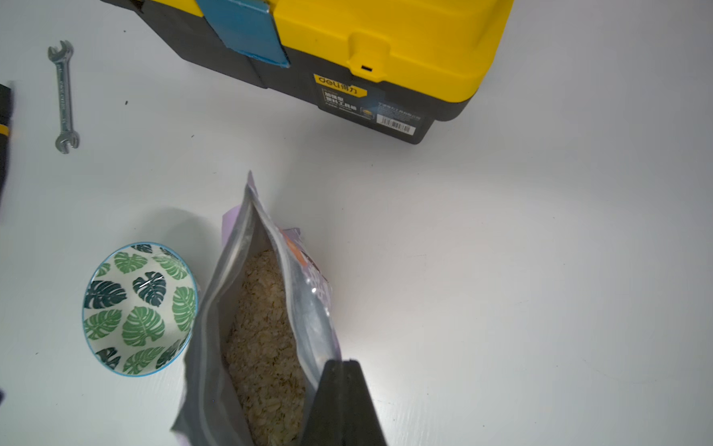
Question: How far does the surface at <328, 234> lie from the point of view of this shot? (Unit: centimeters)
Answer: Depth: 31.9 cm.

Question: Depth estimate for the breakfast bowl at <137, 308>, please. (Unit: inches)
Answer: It's roughly 11.8 in from the lens.

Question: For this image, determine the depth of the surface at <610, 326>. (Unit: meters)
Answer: Somewhere near 0.303 m.

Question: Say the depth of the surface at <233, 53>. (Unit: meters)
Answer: 0.267 m from the camera.

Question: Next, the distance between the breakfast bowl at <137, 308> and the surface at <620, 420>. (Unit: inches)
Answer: Straight line: 20.9 in.

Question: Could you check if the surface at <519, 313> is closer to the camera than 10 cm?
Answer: No.

